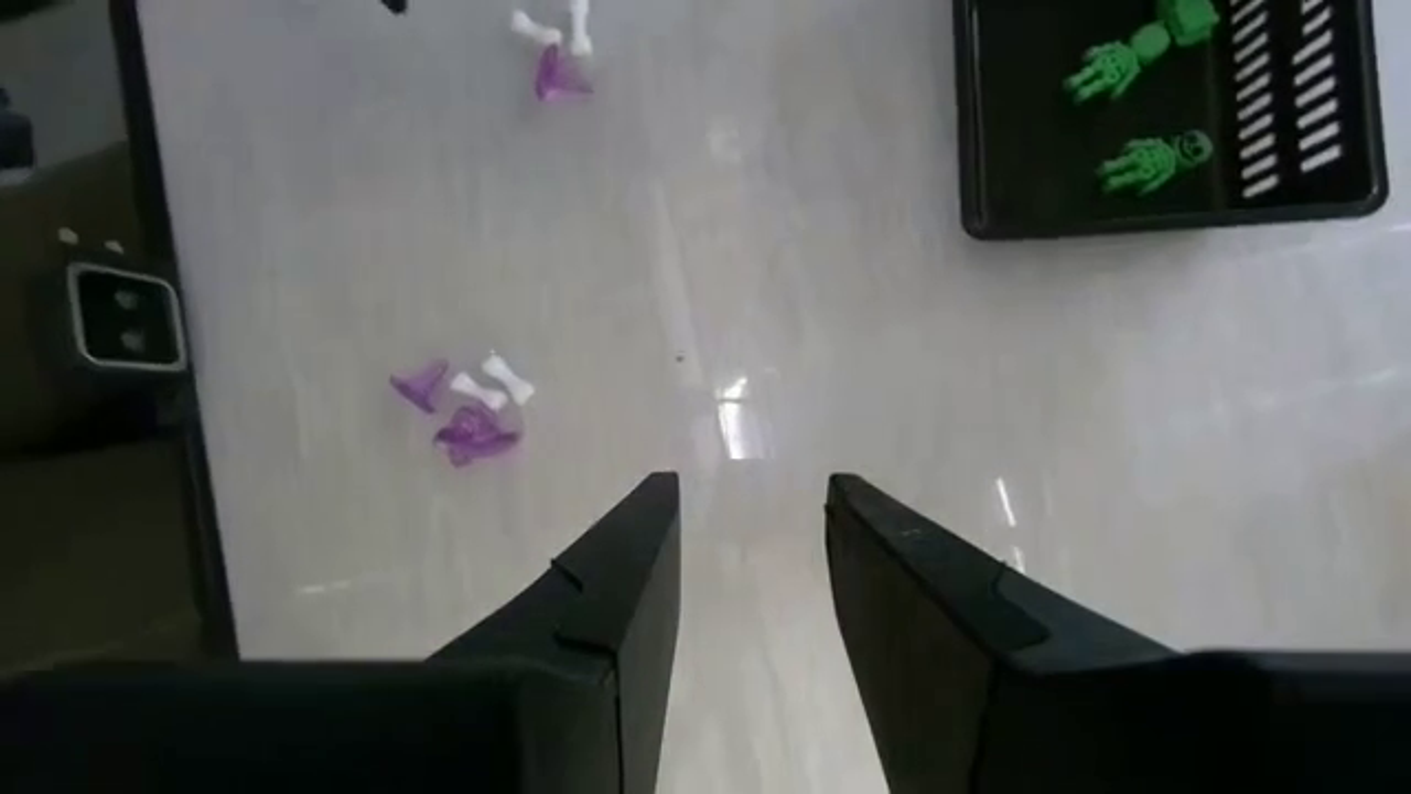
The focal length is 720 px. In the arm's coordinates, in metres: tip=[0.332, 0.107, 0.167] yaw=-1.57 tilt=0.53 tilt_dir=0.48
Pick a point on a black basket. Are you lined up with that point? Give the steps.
Black basket: at (1271, 87)
Going straight down, the gripper lands at: (844, 483)
Gap right in the image ~ 0.139 m
Gap up in the image ~ 0.129 m
Image right, in the arm's axes = (cos(yaw), sin(yaw)) = (cos(-1.57), sin(-1.57)) = (0.001, -1.000)
Image up, in the arm's axes = (-sin(yaw), cos(yaw)) = (1.000, 0.001)
Move = gap right * image right + gap up * image up = 0.139 * (0.001, -1.000) + 0.129 * (1.000, 0.001) = (0.129, -0.139) m
New position = tip + move = (0.332, 0.107) + (0.129, -0.139) = (0.461, -0.032) m
Length of the move = sqrt(0.129**2 + (-0.139)**2) = 0.190 m
Lined up (within 0.02 m)? 0.190 >= 0.02, so no
